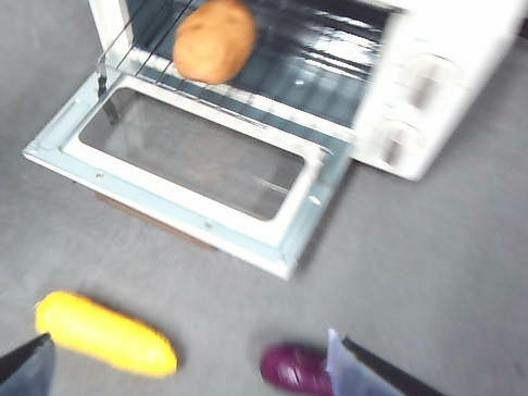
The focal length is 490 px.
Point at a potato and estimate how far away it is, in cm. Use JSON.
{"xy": [216, 37], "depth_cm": 42.0}
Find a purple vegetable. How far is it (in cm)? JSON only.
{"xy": [291, 367], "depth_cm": 39.8}
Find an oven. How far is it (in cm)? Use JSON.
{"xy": [226, 138], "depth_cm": 54.2}
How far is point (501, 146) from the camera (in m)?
0.523
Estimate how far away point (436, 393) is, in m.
0.100
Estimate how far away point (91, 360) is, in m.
0.445
